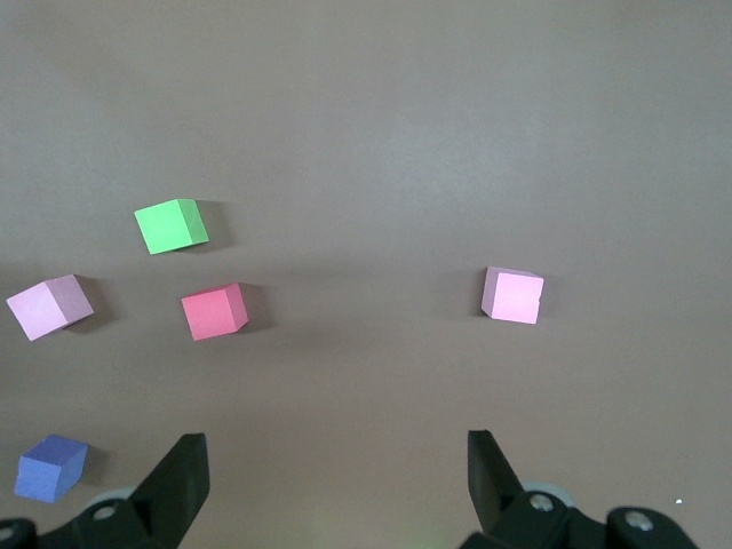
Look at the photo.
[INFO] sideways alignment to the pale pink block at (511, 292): 20 cm right
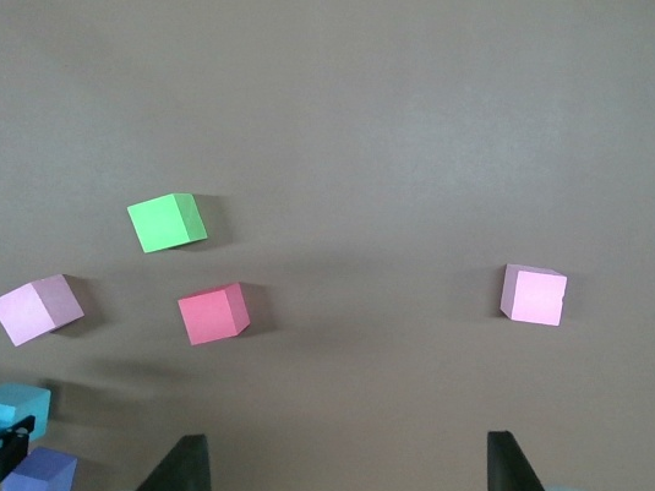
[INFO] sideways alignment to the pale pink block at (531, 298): 19 cm right
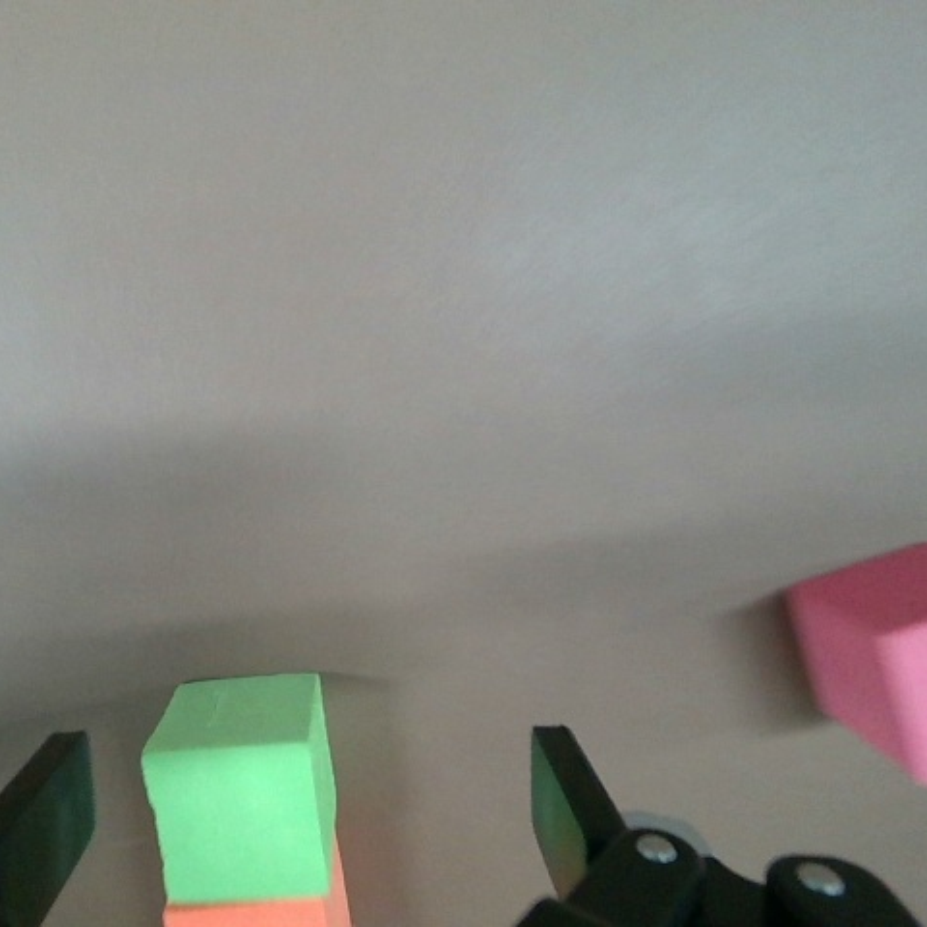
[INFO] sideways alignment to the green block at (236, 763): 3 cm left
